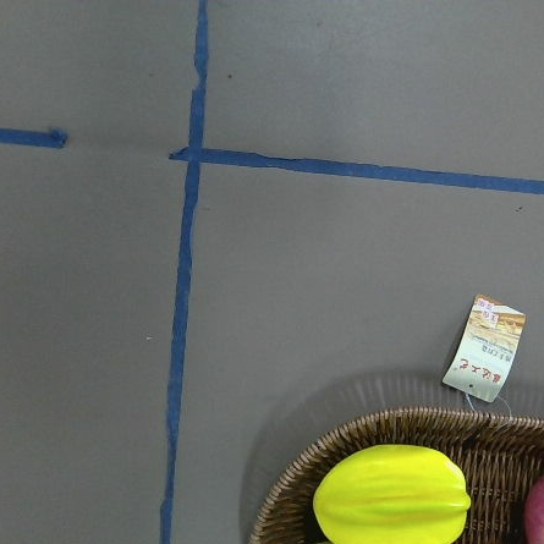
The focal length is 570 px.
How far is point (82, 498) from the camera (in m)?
0.405
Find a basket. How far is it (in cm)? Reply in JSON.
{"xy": [503, 452], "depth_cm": 41.9}
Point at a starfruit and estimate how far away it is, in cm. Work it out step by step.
Pixel: (394, 501)
Edges: (318, 522), (465, 483)
Size in the image = √((465 - 318)² + (522 - 483)²) = 152 px
True size ≈ 10.0 cm
Depth = focal length · true size / size in the image = 570 · 10.0 / 152 = 37.5 cm
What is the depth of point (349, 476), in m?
0.363
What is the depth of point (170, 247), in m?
0.403
